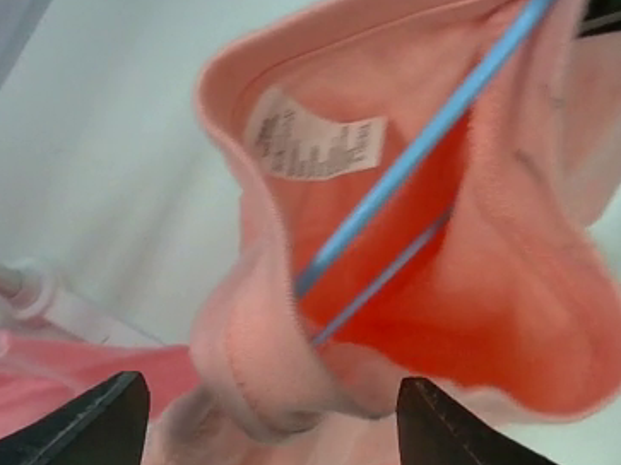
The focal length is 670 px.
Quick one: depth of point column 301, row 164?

Around 7.2 inches.

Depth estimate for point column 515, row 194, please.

Around 6.9 inches.

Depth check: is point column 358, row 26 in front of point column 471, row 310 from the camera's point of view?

Yes.

